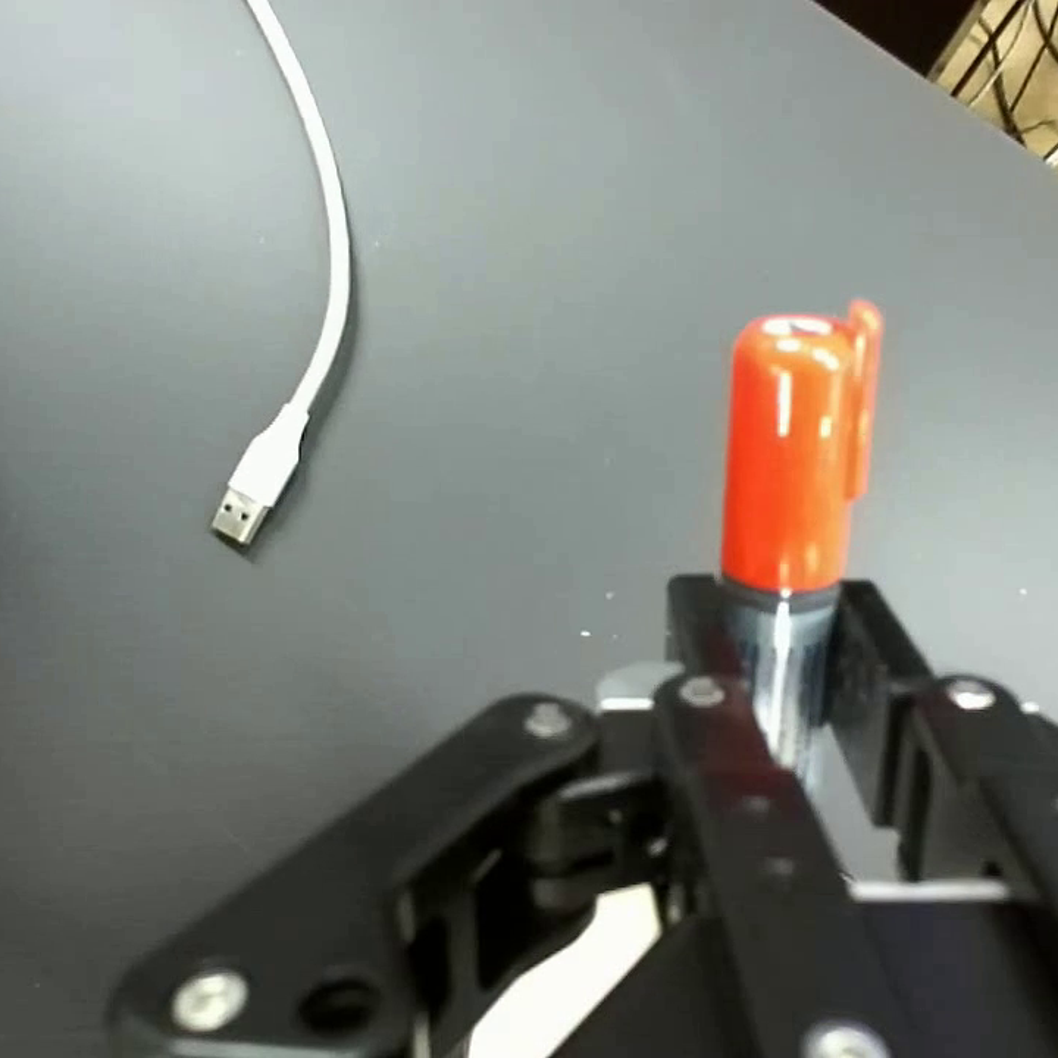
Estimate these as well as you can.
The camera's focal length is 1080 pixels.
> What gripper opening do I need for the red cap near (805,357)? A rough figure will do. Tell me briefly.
Just about 20 mm.
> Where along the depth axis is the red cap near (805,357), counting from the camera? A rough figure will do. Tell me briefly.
Approximately 142 mm.
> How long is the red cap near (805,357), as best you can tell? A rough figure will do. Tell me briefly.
I make the red cap near (805,357) about 38 mm.
